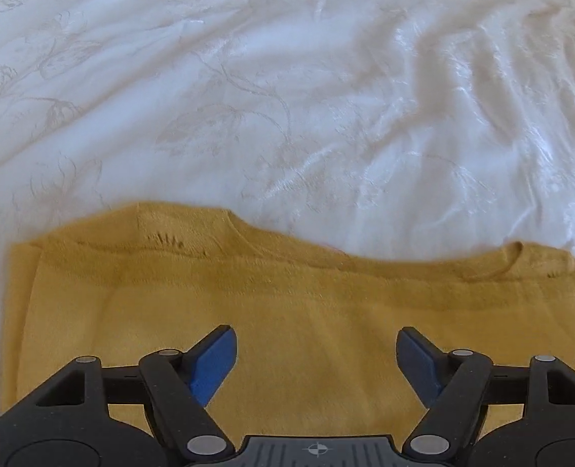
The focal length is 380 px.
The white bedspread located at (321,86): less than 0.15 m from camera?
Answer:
no
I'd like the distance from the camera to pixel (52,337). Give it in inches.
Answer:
Around 6.2 in.
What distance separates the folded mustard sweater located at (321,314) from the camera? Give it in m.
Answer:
Depth: 0.192 m.
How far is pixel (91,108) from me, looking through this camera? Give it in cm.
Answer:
About 24.2 cm from the camera.
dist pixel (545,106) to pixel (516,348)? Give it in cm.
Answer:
Just about 35.8 cm.
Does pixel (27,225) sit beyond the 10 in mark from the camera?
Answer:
no
